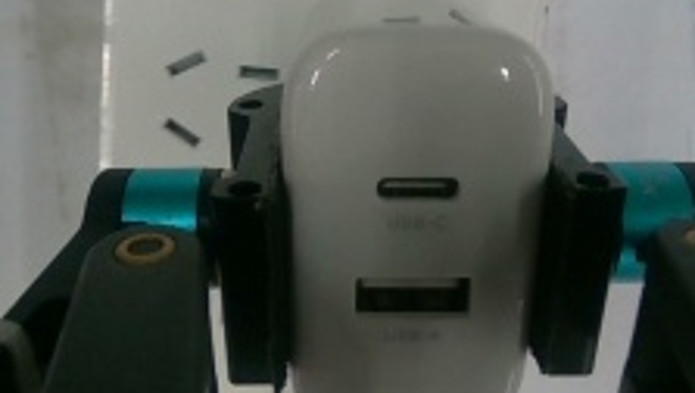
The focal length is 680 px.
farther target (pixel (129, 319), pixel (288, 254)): pixel (288, 254)
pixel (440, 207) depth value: 8.3 centimetres
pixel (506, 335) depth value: 9.0 centimetres
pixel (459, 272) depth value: 8.6 centimetres
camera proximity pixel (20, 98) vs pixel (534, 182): pixel (534, 182)
